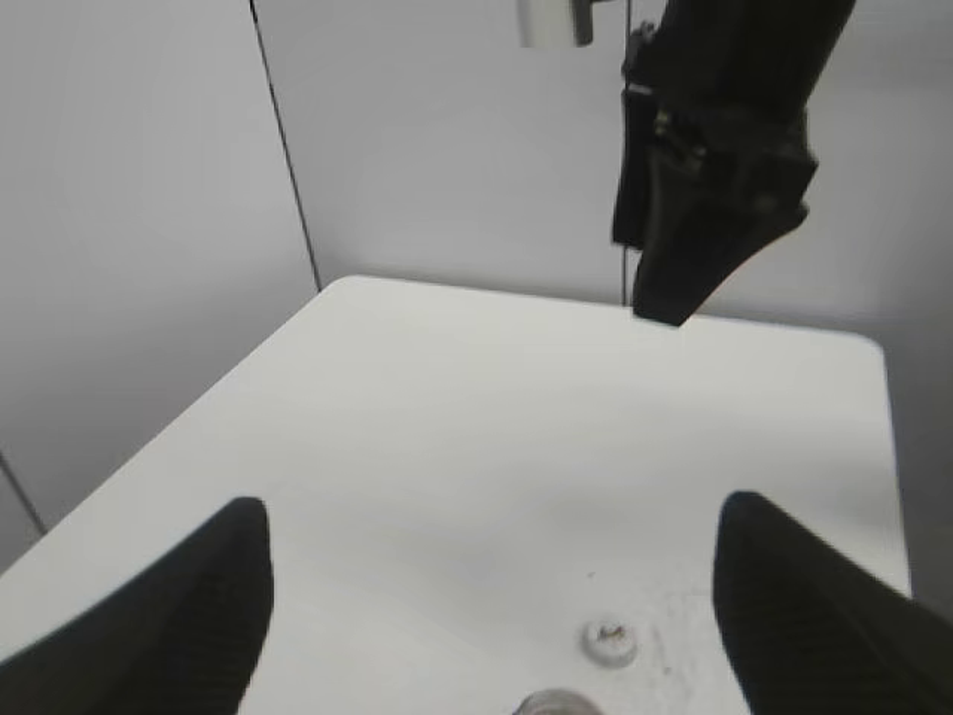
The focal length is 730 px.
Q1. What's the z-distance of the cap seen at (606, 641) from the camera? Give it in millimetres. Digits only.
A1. 439

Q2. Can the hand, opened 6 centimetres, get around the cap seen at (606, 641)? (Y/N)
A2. Y

